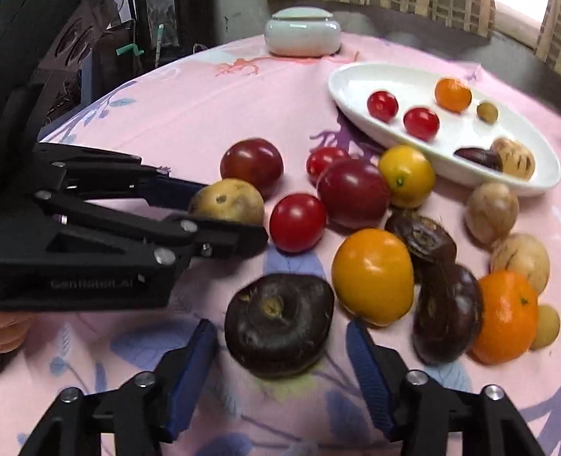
deeper of the dark purple fruit at (279, 325) and point (94, 282): dark purple fruit at (279, 325)
point (139, 174) depth value (cm): 14
deeper of point (477, 267) and point (118, 245): point (477, 267)
the dark purple fruit at (279, 325) distance from point (139, 174) (cm): 11
